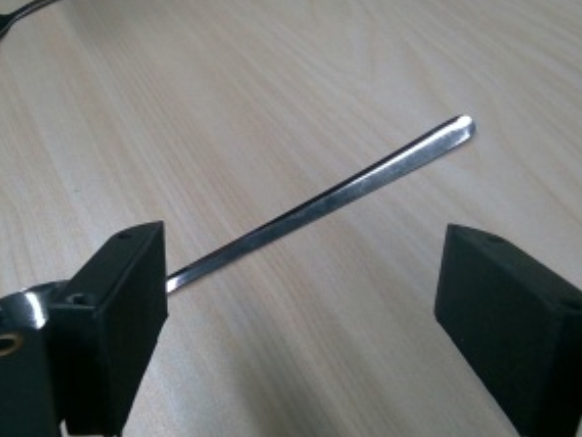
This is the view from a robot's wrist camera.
Which object lies further away from the lens, the surface at (288, 60) or the surface at (54, 209)? Return JSON.
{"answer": "surface at (288, 60)"}

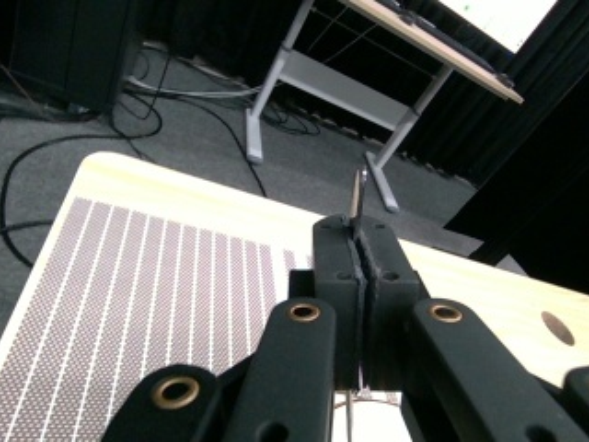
Which object lies further away from the lens, the surface at (249, 253) or the surface at (197, 87)? Return JSON.
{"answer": "surface at (197, 87)"}

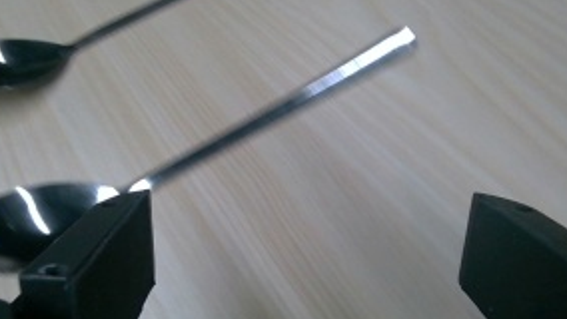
Which object lies further away from the lens, the surface at (78, 286) or the surface at (338, 140)? Return JSON.
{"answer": "surface at (338, 140)"}

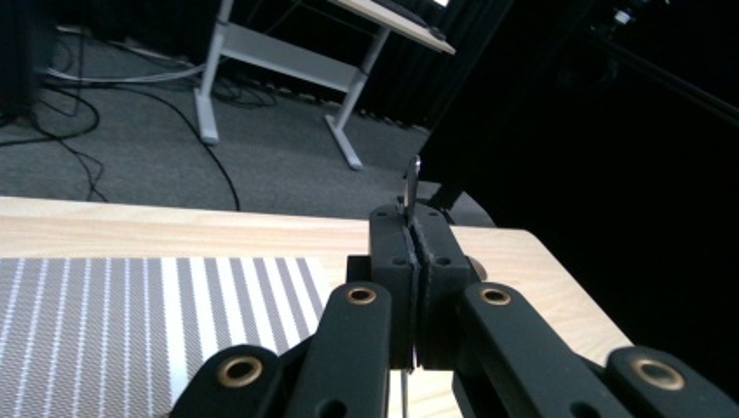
Which object lies further away from the lens, the surface at (490, 242) or the surface at (326, 265)? Return JSON.
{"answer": "surface at (490, 242)"}

